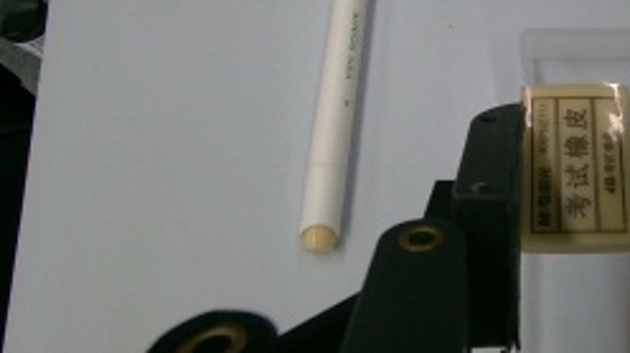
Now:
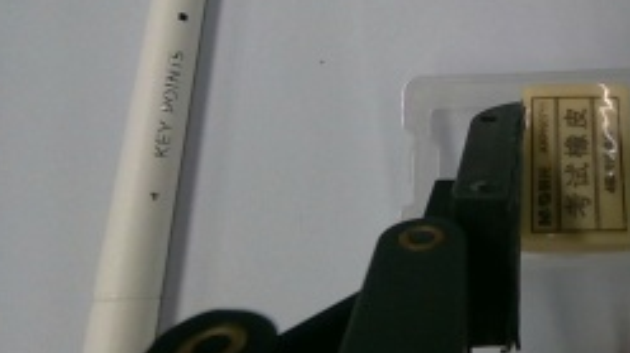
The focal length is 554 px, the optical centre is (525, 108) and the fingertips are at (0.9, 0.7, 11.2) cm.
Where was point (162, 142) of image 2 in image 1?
[350, 69]
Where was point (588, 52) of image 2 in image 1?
out of view
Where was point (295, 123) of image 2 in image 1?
[434, 65]
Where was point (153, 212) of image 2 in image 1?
[346, 114]
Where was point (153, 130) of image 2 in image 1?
[344, 61]
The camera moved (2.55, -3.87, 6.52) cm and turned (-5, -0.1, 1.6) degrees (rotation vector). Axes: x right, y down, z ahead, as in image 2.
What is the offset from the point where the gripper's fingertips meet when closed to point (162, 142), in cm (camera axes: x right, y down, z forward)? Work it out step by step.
In image 1: (350, 69)
Lens distortion: small
Corrected for the turn = (350, 69) rotated by (5, 0.1, -1.6) degrees = (348, 25)
Shift in x = 348 - 162 = 186 px
Pixels from centre = 348 - 525 = -177 px
Depth = (focal length * move right - pixels from centre * move ahead) / shift = (554 * 2.55 - (-177) * 6.52) / 186 = (1412.7 - (-1154.04)) / 186 = 2566.74 / 186 = 13.8 cm
Right of the camera = (x - centre x) * depth / focal length = (162 - 525) * 13.8 / 554 = -9.0 cm
Down from the camera = (y - centre y) * depth / focal length = (142 - 108) * 13.8 / 554 = 0.8 cm
Offset = (right, down, depth) - fingertips = (-9.0, 0.8, 13.8) - (0.9, 0.7, 11.2) = (-9.9, 0.1, 2.6) cm
If I closed now, would that point be between the fingertips? no
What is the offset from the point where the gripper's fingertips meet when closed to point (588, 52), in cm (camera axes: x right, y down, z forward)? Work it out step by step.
In image 1: out of view, so can't triangulate
Depth ~ 15.0 cm
Right of the camera = (x - centre x) * depth / focal length = (588 - 525) * 15.0 / 554 = 1.7 cm
Down from the camera = (y - centre y) * depth / focal length = (52 - 108) * 15.0 / 554 = -1.5 cm
Offset = (right, down, depth) - fingertips = (1.7, -1.5, 15.0) - (0.9, 0.7, 11.2) = (0.8, -2.2, 3.8) cm
If I closed now, would that point be between the fingertips? no
